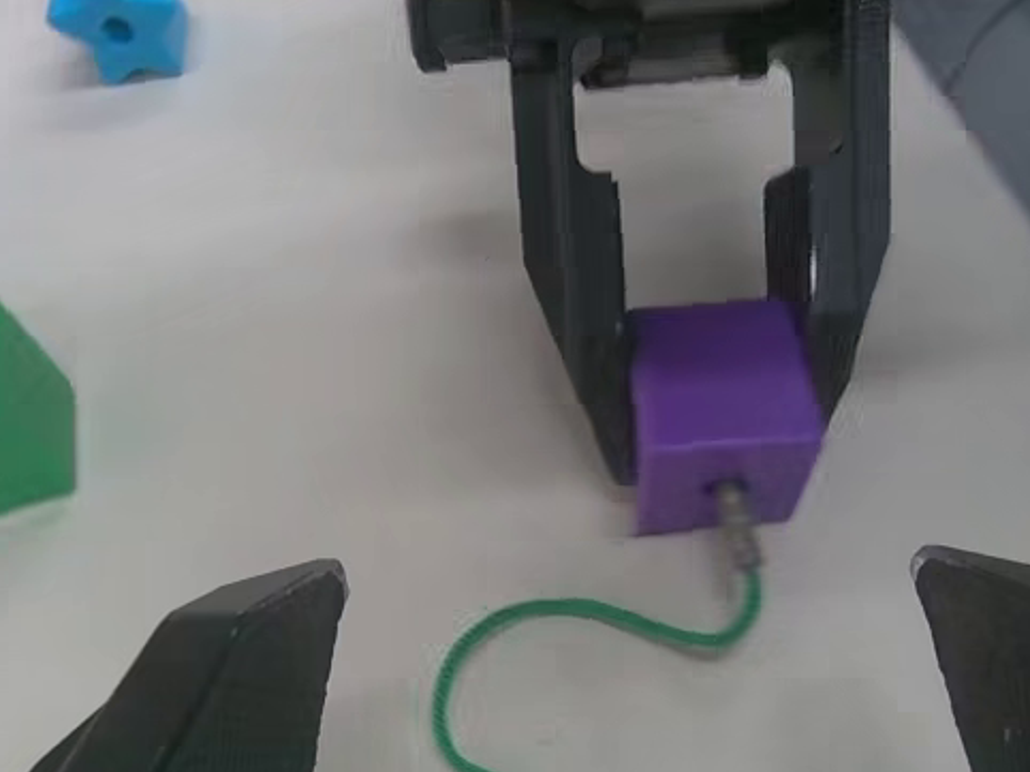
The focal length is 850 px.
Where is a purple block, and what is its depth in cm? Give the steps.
Position in the image: (723, 405)
Opposite edges: (636, 421), (819, 410)
Size in the image = sqrt((819 - 636)^2 + (421 - 410)^2) = 183 px
Real size: about 2.8 cm
Distance from the camera = focal length * real size / size in the image = 850 * 2.8 / 183 = 13.0 cm
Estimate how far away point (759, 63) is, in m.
0.140
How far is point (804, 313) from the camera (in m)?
0.137
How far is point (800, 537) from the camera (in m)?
0.146
